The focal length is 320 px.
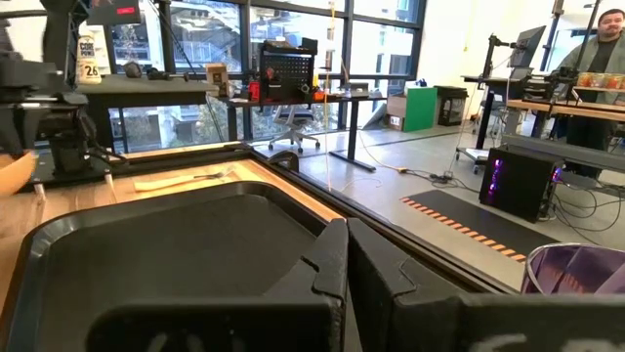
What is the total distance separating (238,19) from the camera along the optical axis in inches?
137.93

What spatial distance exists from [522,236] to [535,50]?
1.816 metres

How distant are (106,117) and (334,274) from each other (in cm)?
112.5

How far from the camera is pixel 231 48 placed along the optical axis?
11.676 ft

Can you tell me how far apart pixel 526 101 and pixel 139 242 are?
3045 millimetres

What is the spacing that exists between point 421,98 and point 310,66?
332.2 centimetres

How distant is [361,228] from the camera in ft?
0.313

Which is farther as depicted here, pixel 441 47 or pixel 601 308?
pixel 441 47

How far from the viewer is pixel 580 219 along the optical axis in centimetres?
242.8

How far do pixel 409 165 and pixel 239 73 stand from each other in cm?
223.0

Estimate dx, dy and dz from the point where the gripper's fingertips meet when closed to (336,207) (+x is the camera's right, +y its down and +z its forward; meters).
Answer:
(0.020, 0.034, 0.433)

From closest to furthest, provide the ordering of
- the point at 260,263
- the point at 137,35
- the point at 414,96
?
the point at 260,263, the point at 137,35, the point at 414,96

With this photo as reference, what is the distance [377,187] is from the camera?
2.937 meters

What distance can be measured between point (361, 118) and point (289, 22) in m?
1.893

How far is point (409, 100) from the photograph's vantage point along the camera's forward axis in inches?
200.05

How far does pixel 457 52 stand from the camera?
5.050 meters

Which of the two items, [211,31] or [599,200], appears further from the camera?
[211,31]

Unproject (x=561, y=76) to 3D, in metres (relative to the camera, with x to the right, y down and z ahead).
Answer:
(2.048, -0.847, 2.644)

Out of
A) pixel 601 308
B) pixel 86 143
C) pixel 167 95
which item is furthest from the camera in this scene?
pixel 167 95

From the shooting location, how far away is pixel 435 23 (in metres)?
5.103

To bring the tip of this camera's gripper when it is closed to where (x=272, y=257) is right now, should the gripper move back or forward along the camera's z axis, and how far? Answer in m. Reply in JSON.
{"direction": "forward", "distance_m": 0.304}

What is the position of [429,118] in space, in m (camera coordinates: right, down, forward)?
(1.915, -1.007, 5.464)

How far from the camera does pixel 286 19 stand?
3.808 meters

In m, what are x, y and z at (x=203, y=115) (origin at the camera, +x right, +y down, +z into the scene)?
(-1.287, -0.685, 3.536)

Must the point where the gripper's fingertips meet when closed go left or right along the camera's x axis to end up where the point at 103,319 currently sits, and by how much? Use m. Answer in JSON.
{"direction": "left", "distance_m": 0.034}

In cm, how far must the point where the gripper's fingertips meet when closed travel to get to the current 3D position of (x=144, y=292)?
32.5

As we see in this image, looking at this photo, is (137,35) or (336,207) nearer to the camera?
(336,207)
